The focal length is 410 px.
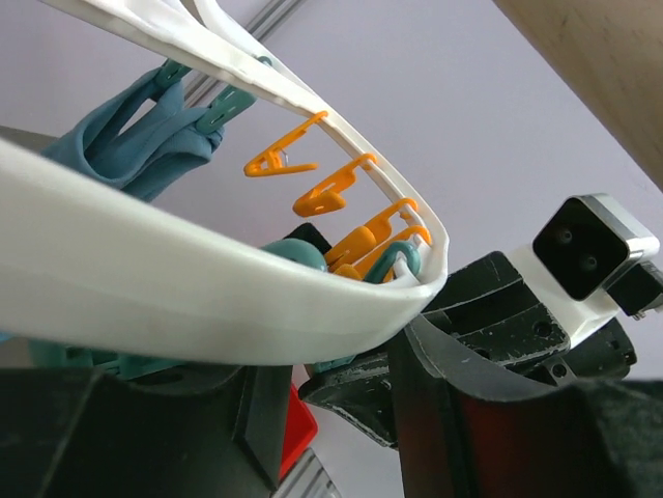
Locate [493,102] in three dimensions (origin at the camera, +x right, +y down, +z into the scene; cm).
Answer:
(26.3, -24.7, 67.4)

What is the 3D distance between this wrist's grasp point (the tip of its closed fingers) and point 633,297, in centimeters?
14.5

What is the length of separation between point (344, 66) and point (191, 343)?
2.543ft

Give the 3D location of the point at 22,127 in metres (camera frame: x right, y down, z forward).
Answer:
(-0.549, -0.214, 0.697)

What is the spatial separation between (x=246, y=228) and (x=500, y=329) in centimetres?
71.2

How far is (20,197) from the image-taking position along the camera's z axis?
43 millimetres

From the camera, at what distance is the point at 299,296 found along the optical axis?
73 millimetres

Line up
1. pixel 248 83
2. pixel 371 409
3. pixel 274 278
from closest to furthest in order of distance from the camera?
pixel 274 278 < pixel 248 83 < pixel 371 409

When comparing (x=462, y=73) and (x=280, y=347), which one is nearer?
(x=280, y=347)

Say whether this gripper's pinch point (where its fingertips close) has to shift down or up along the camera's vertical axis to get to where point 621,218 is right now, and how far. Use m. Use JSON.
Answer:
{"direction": "up", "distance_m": 0.034}

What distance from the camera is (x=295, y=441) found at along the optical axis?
2.249ft

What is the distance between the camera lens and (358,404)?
0.578 feet

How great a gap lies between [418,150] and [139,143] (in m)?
0.62

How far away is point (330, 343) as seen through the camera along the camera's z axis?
0.298 ft

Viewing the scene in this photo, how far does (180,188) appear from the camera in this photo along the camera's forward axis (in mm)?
889

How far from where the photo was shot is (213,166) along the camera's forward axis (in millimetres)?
859

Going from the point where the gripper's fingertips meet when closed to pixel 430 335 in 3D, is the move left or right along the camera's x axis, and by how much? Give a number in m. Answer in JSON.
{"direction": "right", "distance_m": 0.022}

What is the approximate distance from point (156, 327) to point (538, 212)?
2.296 feet

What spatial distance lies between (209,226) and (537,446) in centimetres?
88.4

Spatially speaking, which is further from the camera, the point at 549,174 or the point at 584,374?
the point at 549,174

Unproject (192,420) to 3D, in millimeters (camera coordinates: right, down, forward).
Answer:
(-17, 20, 47)

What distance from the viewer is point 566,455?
1.32 inches

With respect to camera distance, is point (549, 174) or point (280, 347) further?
point (549, 174)

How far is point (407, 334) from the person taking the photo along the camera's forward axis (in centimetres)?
10.2

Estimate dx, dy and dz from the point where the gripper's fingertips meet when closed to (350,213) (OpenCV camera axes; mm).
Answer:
(25, -88, 619)

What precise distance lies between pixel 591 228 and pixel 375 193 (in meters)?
0.57

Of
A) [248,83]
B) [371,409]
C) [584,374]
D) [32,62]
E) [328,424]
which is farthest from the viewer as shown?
[328,424]
